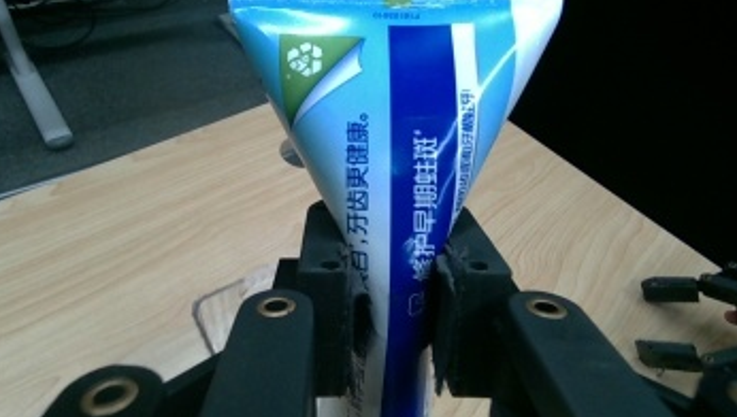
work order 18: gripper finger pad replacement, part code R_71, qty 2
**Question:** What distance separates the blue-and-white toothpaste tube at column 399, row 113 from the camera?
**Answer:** 0.08 meters.

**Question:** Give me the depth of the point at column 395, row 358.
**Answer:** Estimated at 0.09 meters.

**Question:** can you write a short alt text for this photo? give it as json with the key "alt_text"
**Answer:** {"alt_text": "a black robotic gripper holding a blue and white tube with chinese writing above a wooden table"}

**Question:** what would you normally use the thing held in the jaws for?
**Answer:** brushing your teeth

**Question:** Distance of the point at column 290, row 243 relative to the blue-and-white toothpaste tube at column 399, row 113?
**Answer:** They're about 0.33 meters apart.

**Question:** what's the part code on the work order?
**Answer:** R_71

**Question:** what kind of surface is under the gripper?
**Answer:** it's a light wood-grain tabletop.

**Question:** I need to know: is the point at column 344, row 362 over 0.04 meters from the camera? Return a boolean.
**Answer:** true

